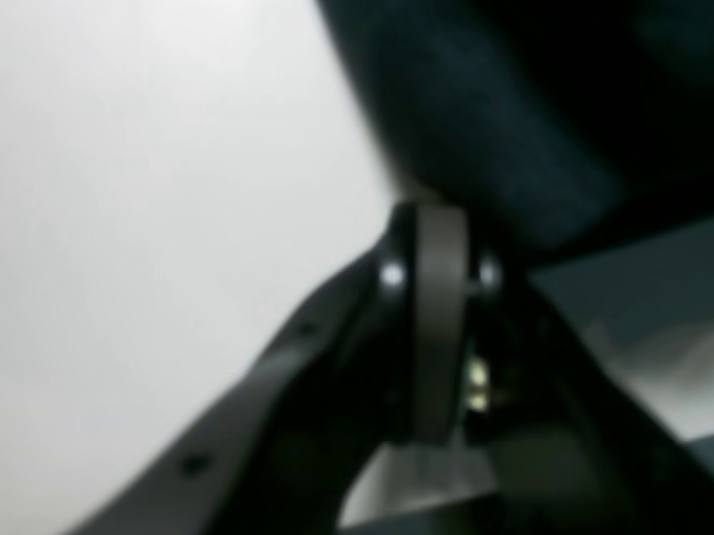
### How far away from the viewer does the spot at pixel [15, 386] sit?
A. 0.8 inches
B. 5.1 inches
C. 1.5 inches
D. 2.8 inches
B.

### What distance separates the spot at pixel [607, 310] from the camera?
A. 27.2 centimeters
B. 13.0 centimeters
B.

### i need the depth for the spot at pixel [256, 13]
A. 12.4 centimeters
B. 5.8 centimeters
A.

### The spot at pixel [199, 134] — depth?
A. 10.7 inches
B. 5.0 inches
B.

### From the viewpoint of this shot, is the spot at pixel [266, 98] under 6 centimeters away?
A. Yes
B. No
B.

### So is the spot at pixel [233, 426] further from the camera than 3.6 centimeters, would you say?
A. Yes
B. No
A.

